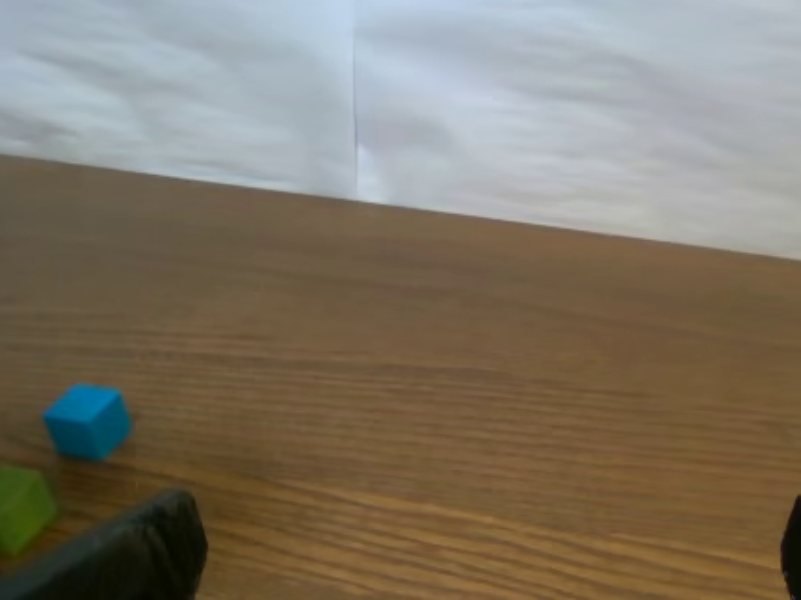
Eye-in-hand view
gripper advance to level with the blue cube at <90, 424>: 176 mm
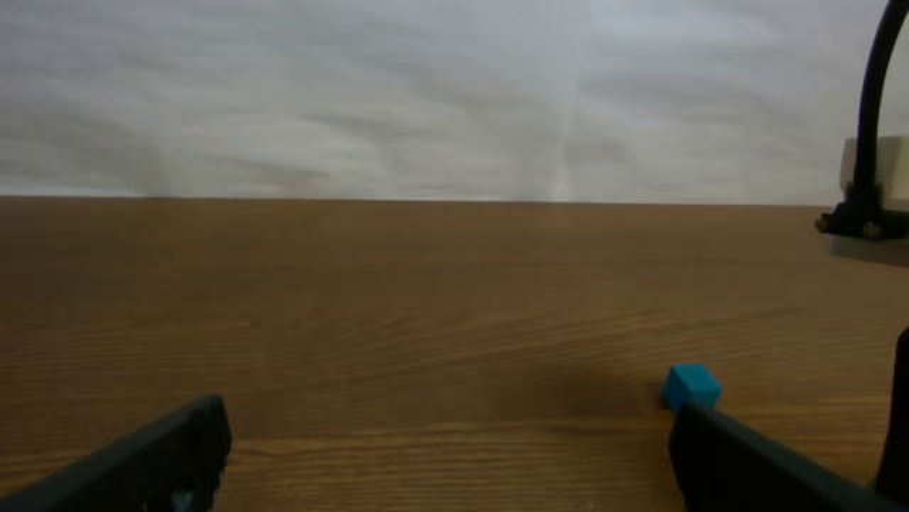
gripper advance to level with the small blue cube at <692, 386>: 189 mm
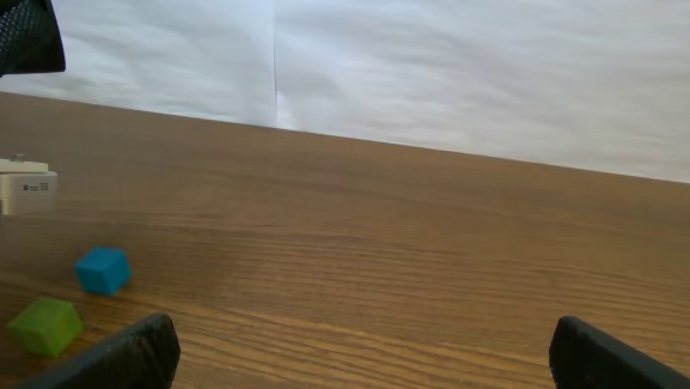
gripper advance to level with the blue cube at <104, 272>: 176 mm
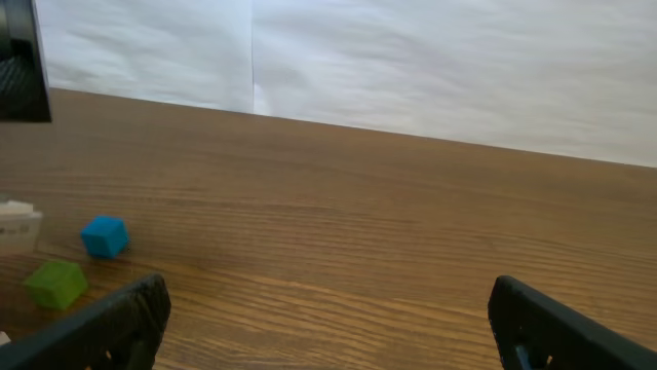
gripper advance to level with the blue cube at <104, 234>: 177 mm
